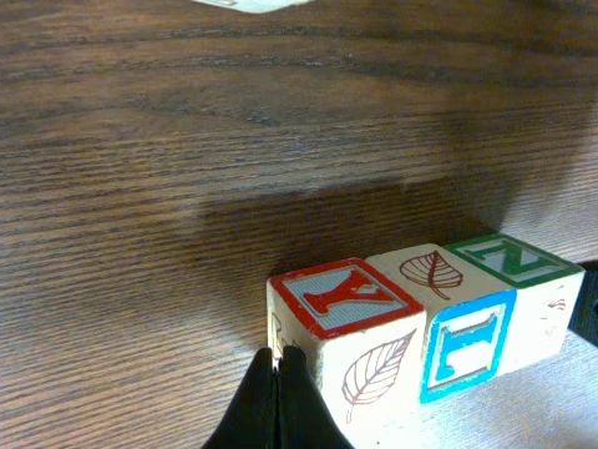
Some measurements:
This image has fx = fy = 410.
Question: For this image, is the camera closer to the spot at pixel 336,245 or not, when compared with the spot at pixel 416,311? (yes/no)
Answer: No

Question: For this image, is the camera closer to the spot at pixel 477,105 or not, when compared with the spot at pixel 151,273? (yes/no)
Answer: No

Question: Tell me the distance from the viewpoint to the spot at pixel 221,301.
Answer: 10.7 cm

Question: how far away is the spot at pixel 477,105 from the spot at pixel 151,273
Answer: 10.3 cm

